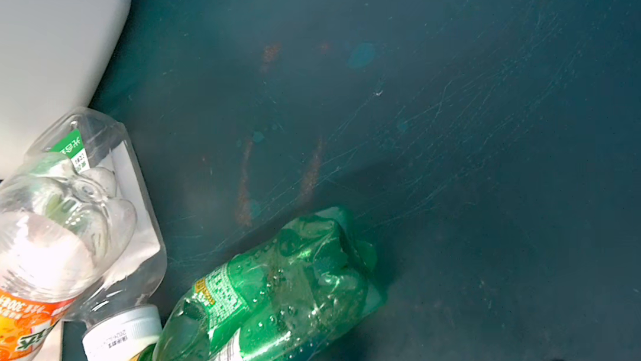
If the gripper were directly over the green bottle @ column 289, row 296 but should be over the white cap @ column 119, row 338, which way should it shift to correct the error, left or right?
Left
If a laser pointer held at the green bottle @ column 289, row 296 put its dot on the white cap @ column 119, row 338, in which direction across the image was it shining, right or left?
Left
